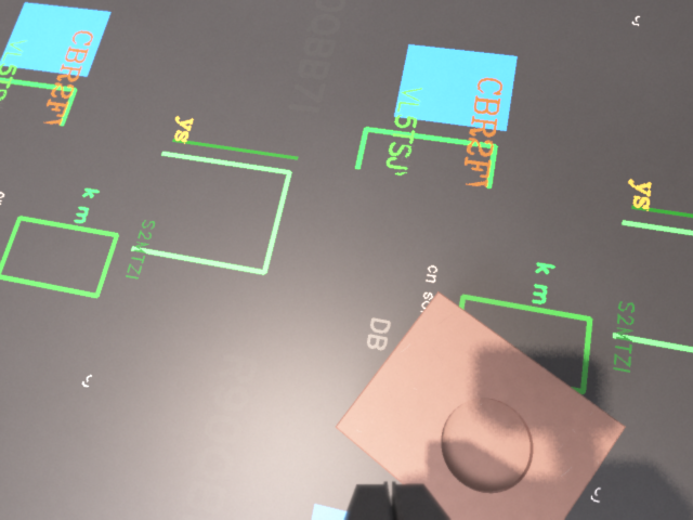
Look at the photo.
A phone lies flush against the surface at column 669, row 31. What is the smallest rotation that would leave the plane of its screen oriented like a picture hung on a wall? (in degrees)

90°

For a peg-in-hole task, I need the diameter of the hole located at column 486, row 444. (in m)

0.031 metres

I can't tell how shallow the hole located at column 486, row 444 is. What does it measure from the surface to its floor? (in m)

0.005 metres

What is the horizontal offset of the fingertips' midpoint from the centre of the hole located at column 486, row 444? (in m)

0.032 metres

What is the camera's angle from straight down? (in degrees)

17°

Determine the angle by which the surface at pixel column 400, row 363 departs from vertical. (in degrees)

90°

